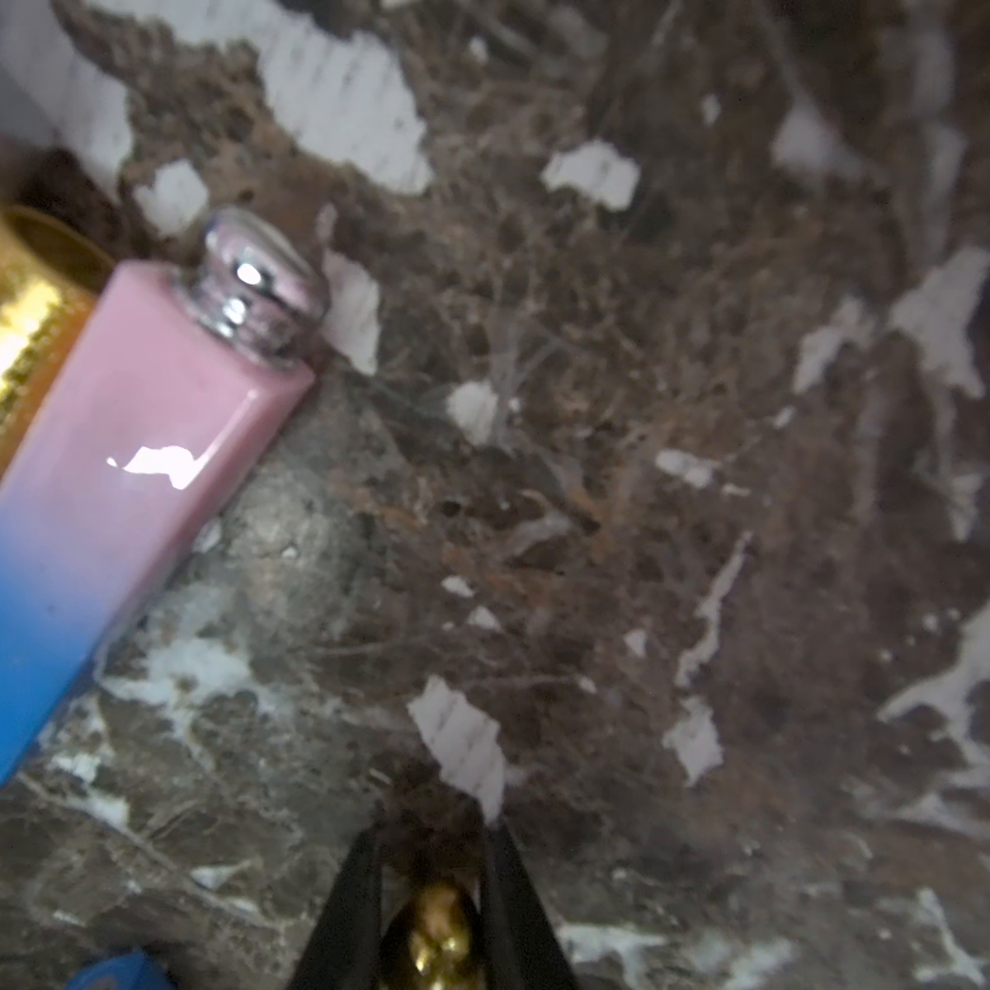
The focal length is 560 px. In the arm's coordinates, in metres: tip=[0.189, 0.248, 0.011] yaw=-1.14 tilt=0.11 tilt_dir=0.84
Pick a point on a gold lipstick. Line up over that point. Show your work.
Gold lipstick: at (436, 935)
Going straight down, the gripper lands at: (433, 798)
Gap right in the picture ≈ 0.001 m
Gap up in the picture ≈ -0.007 m
Picture right, in the arm's axes = (cos(yaw), sin(yaw)) = (cos(-1.14), sin(-1.14)) = (0.418, -0.909)
Picture up, in the arm's axes = (-sin(yaw), cos(yaw)) = (0.909, 0.418)
Move = gap right · picture right + gap up · picture up = 0.001 · (0.418, -0.909) + (-0.007) · (0.909, 0.418) = (-0.006, -0.004) m
Target = tip + move = (0.189, 0.248) + (-0.006, -0.004) = (0.183, 0.244) m
Distance to move = √((-0.006)² + (-0.004)²) = 0.007 m
Lined up to begin with (within 0.02 m)? 0.007 < 0.02, so yes
